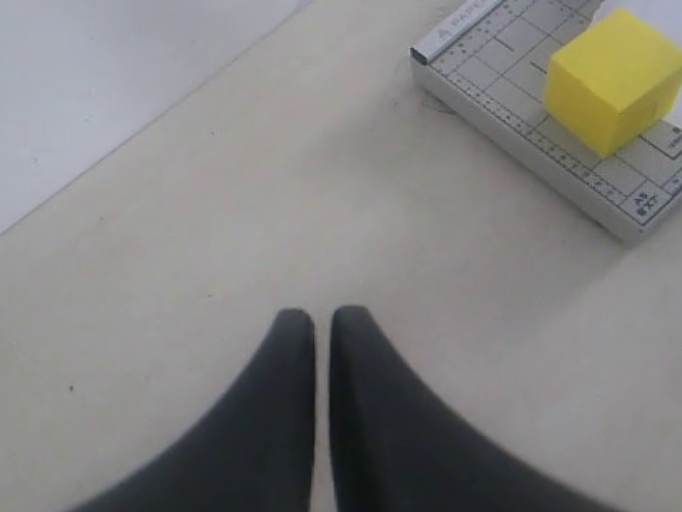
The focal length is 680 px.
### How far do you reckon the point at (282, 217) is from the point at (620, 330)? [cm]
26.1 cm

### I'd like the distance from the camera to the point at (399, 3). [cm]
61.5 cm

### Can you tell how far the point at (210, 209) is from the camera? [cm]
56.7 cm

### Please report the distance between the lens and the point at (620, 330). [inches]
18.6 in

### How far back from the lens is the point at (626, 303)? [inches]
18.9 in

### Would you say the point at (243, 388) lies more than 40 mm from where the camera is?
Yes

